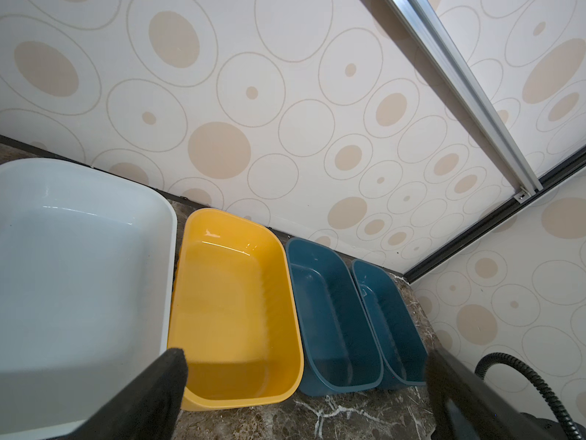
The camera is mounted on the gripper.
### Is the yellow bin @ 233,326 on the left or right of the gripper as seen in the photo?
left

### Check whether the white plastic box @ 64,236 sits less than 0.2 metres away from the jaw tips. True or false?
false

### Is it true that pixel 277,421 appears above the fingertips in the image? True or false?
false

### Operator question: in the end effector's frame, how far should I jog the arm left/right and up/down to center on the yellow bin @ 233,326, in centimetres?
left by 9.8 centimetres, then down by 19.5 centimetres

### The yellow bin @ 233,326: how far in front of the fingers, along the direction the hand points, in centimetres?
18.8 centimetres

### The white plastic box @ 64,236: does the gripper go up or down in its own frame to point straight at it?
down

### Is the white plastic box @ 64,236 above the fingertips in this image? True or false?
true

